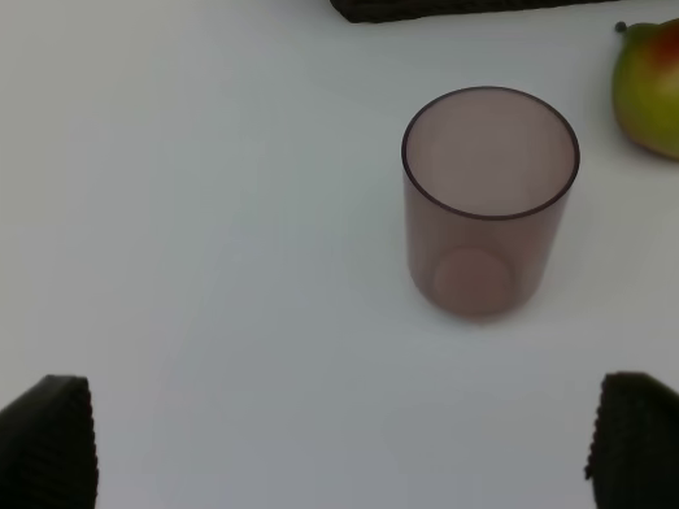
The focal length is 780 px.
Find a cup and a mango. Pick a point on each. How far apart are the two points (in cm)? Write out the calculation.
Cup: at (491, 205), depth ≈ 34.0 cm
Mango: at (675, 87), depth ≈ 35.4 cm
Gap in the image plane ≈ 10.0 cm
Depth gap = 35.4 - 34.0 = 1.4 cm
Straight-line distance = √(gap in the image plane² + depth gap²) = √(10.0² + 1.4²) = 10.1 cm
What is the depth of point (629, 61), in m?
0.38
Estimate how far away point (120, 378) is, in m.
0.35
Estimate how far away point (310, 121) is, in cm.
43.4
